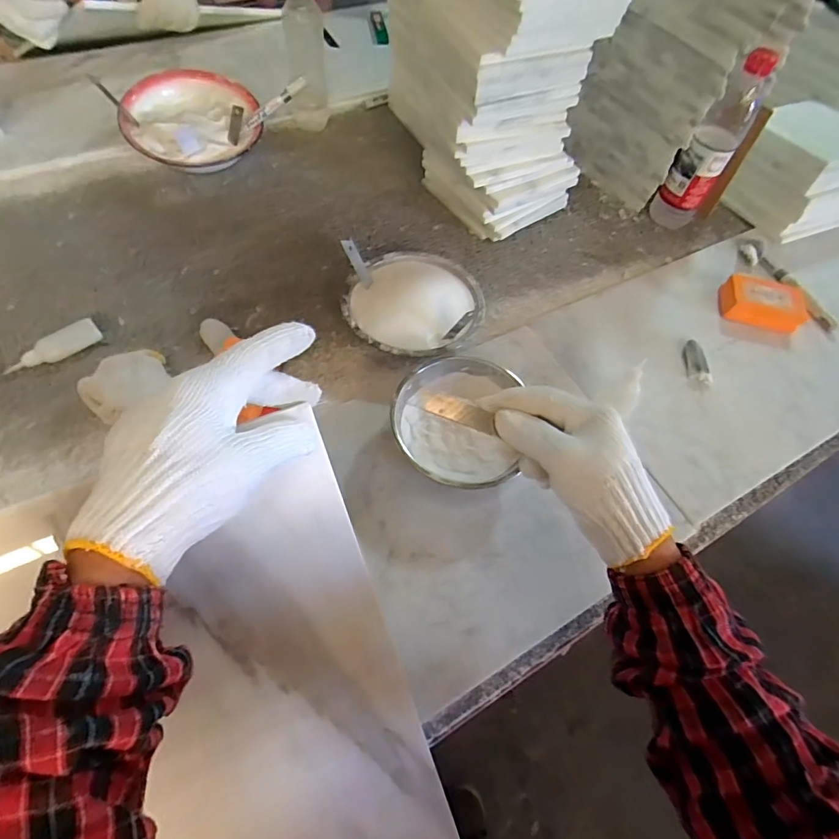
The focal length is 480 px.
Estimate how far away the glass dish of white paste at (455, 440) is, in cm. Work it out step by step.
Edge pixels: (399, 386), (523, 386)
True size: about 12.7 cm
Size in the image = 523 - 399 = 124 px
Depth = focal length * true size / size in the image = 480 * 12.7 / 124 = 49.2 cm
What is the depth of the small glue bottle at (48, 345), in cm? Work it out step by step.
Edge pixels: (4, 373), (97, 326)
True size: about 11.8 cm
Size in the image = sqrt((97 - 4)^2 + (373 - 326)^2) = 104 px
Depth = focal length * true size / size in the image = 480 * 11.8 / 104 = 54.5 cm
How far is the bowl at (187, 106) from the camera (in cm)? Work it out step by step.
Edge pixels: (118, 125), (263, 125)
True size: about 22.2 cm
Size in the image = 263 - 118 = 145 px
Depth = focal length * true size / size in the image = 480 * 22.2 / 145 = 73.5 cm
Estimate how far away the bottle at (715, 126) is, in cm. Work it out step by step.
Edge pixels: (774, 46), (660, 225)
True size: about 30.1 cm
Size in the image = sqrt((774 - 660)^2 + (225 - 46)^2) = 212 px
Depth = focal length * true size / size in the image = 480 * 30.1 / 212 = 68.2 cm
